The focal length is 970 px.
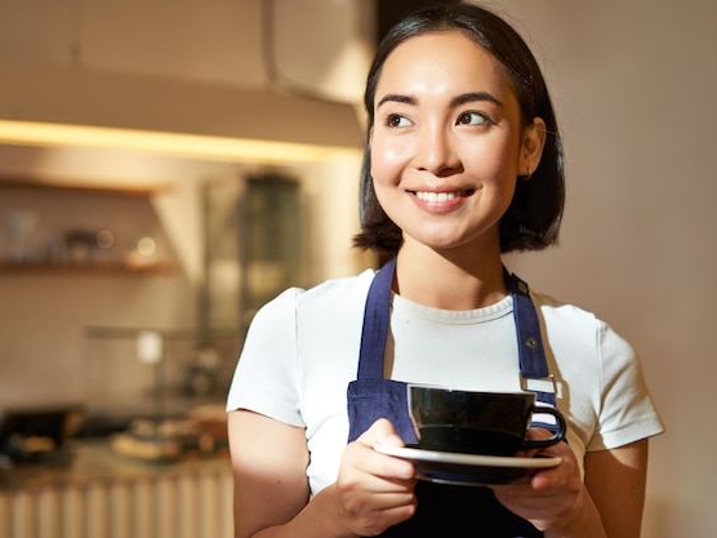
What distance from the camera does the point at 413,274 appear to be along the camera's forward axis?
1.20 meters

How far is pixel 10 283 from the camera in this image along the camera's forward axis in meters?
5.74

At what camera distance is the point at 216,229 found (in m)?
6.40

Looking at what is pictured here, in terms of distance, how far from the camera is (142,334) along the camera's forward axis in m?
3.72

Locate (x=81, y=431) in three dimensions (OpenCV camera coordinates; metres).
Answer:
(-1.39, 0.82, 4.89)

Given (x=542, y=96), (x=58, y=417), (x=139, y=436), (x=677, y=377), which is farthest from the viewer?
(x=58, y=417)

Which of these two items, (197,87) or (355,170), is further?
(355,170)

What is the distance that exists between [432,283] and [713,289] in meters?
1.60

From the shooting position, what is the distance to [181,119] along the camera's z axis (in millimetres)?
2885

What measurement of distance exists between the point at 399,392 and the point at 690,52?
6.00ft

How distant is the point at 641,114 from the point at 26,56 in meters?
3.87

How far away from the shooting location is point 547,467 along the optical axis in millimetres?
952

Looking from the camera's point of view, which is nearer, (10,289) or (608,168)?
(608,168)

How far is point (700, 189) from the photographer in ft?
8.40

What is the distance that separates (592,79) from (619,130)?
19cm

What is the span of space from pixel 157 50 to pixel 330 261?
1.73 m

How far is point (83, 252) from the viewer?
5.91 metres

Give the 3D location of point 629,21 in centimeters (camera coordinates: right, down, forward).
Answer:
(77, -70, 276)

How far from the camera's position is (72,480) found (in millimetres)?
3326

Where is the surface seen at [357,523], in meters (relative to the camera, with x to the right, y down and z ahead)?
(0.00, 0.26, 1.00)

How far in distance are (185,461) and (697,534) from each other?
180 cm

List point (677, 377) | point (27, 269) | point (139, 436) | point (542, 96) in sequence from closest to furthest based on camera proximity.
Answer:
point (542, 96)
point (677, 377)
point (139, 436)
point (27, 269)

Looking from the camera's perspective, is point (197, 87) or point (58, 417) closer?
point (197, 87)
